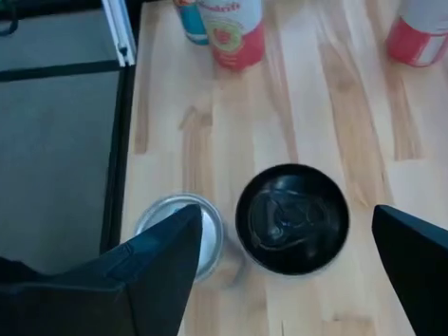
1. A curtain drawn across the picture starting from the left side would cover which first, the upright dark-topped can at pixel column 291, row 220 or the silver-topped can at pixel column 212, row 237?
The silver-topped can
2. If I put my fingers on the right side of the upright dark-topped can at pixel column 291, row 220, from the camera's view, are they between the upright dark-topped can at pixel column 291, row 220 and the silver-topped can at pixel column 212, row 237?
No
